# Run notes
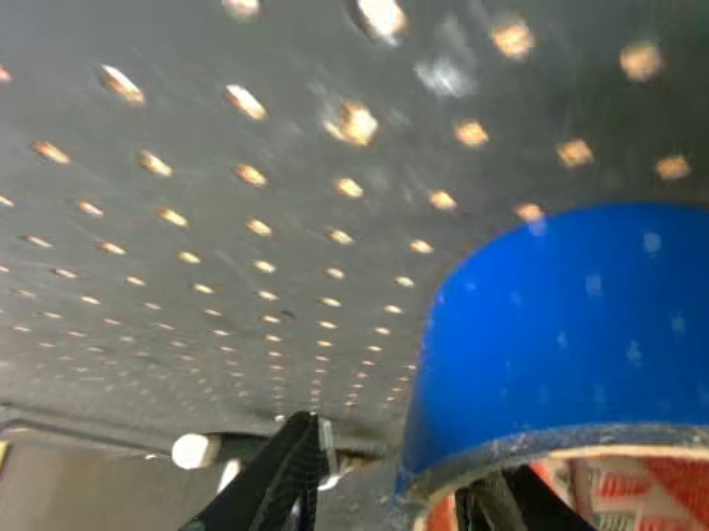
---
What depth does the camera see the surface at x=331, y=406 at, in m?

0.28 meters

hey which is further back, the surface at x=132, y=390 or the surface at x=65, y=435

The surface at x=65, y=435

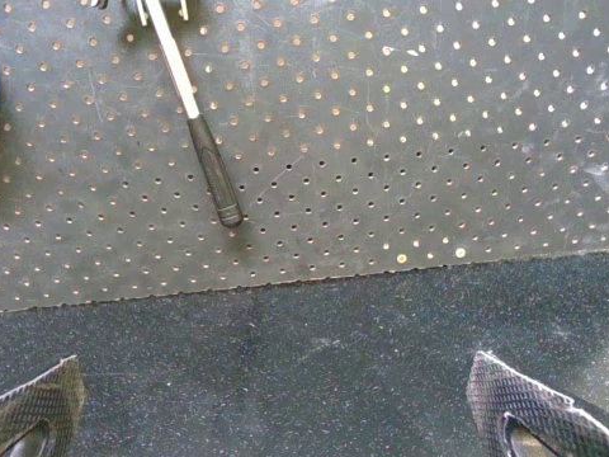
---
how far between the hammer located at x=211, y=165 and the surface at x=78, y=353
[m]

0.18 meters

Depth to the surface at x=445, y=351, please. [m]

0.29 meters

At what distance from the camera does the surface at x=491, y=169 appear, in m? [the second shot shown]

0.35 meters

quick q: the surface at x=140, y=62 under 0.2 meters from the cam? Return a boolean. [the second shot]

False

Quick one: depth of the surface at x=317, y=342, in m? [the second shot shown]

0.30 meters

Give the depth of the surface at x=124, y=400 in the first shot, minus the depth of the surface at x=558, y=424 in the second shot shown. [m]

0.31 meters

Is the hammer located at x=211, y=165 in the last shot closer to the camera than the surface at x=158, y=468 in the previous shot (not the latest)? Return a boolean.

True

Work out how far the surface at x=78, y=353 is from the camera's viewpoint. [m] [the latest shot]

0.30 meters

